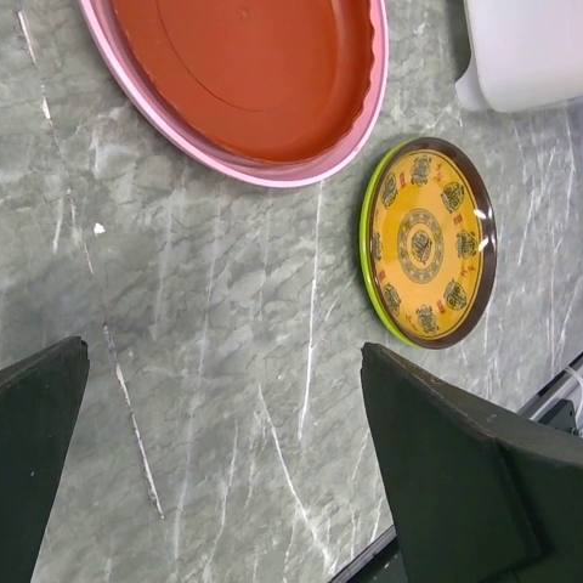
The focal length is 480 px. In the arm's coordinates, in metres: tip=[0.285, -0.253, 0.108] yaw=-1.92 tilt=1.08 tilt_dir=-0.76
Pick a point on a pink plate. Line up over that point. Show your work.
Pink plate: pixel (107, 37)
Where the gripper would land: (112, 340)
Gap right in the picture ≈ -0.019 m
Gap up in the picture ≈ 0.125 m
Picture right, in the arm's axes = (cos(yaw), sin(yaw)) = (cos(-1.92), sin(-1.92)) = (-0.342, -0.940)
Picture up, in the arm's axes = (-sin(yaw), cos(yaw)) = (0.940, -0.342)
Move = gap right × picture right + gap up × picture up = -0.019 × (-0.342, -0.940) + 0.125 × (0.940, -0.342) = (0.124, -0.025) m
Target = tip + move = (0.285, -0.253) + (0.124, -0.025) = (0.409, -0.278) m
Distance to move = √(0.124² + (-0.025)²) = 0.126 m
Already lined up (within 0.02 m)? 0.126 ≥ 0.02, so no
